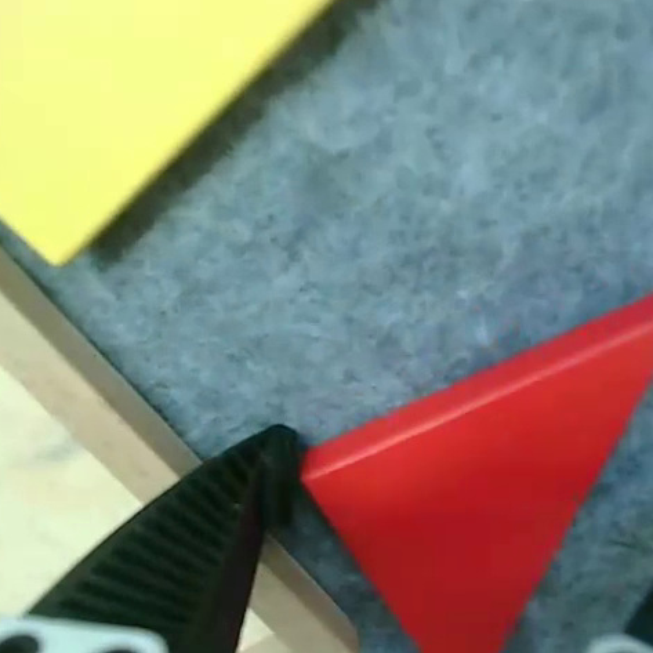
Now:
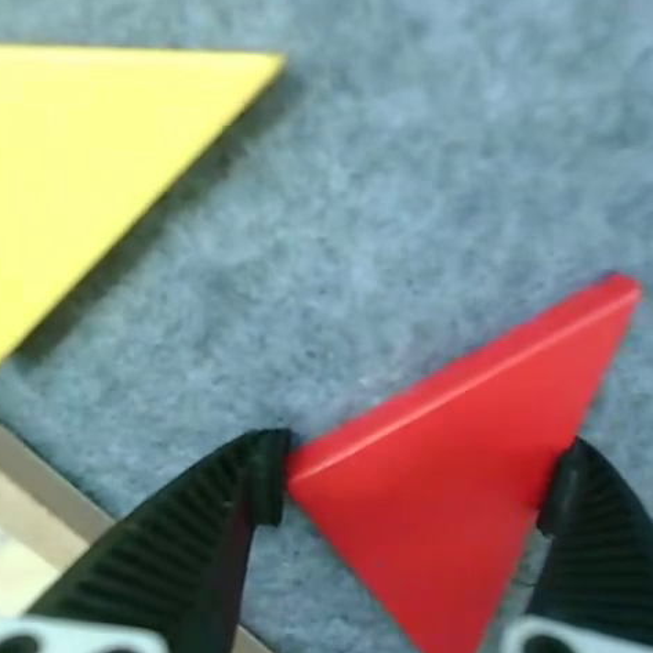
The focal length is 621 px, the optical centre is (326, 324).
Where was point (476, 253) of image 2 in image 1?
[598, 154]
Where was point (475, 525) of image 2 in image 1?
[573, 462]
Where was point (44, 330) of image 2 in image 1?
[128, 222]
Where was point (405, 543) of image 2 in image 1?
[495, 478]
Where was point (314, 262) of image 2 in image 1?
[419, 158]
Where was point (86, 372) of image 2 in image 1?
[166, 271]
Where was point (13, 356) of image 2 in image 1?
[90, 249]
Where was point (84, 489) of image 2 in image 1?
[154, 403]
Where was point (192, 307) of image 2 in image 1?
[285, 203]
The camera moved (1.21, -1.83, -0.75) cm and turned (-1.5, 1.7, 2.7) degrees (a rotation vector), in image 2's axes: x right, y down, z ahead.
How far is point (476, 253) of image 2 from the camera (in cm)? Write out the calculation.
Match in image 1: (598, 154)
Lens distortion: small
With the camera's turn undone = (598, 154) rotated by (1.5, -1.7, -2.7) degrees = (570, 126)
Shift in y = 126 - 253 = -127 px
Pixels from centre = 126 - 324 = -198 px
Depth = (focal length · move down - pixels from centre · move ahead) / shift = (621 · (-1.83) - (-198) · (-0.75)) / (-127) = (-1136.43 - 148.5) / (-127) = -1284.93 / (-127) = 10.1 cm
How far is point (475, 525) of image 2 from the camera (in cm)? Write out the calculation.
Match in image 1: (573, 462)
Lens distortion: small
With the camera's turn undone = (573, 462) rotated by (1.5, -1.7, -2.7) degrees = (556, 432)
Shift in y = 432 - 525 = -93 px
Pixels from centre = 432 - 324 = 108 px
Depth = (focal length · move down - pixels from centre · move ahead) / shift = (621 · (-1.83) - 108 · (-0.75)) / (-93) = (-1136.43 - (-81)) / (-93) = -1055.43 / (-93) = 11.3 cm
